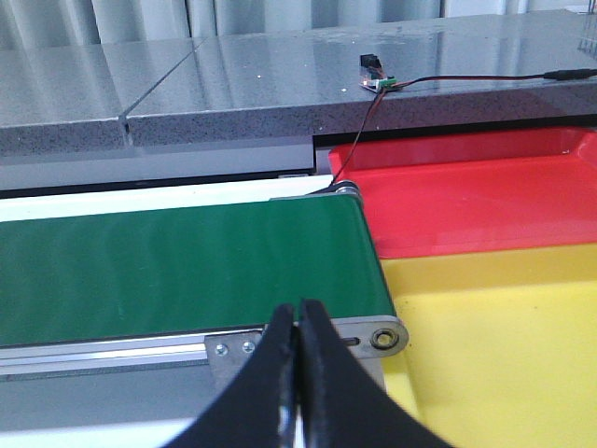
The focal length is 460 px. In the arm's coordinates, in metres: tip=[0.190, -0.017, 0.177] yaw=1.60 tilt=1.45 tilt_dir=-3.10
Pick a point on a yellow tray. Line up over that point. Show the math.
Yellow tray: pixel (496, 369)
Spot straight below the gripper: below the picture
Offset right in the picture: about 0.115 m
Offset up in the picture: about 0.135 m
Picture right, in the arm's axes = (cos(yaw), sin(yaw)) = (cos(1.60), sin(1.60)) = (-0.029, 1.000)
Picture up, in the arm's axes = (-sin(yaw), cos(yaw)) = (-1.000, -0.029)
Move = offset right * picture right + offset up * picture up = 0.115 * (-0.029, 1.000) + 0.135 * (-1.000, -0.029) = (-0.138, 0.111) m
Target = tip + move = (0.190, -0.017) + (-0.138, 0.111) = (0.052, 0.094) m
Length of the move = sqrt((-0.138)^2 + 0.111^2) = 0.177 m
Lined up to begin with (within 0.02 m)? 0.177 >= 0.02, so no
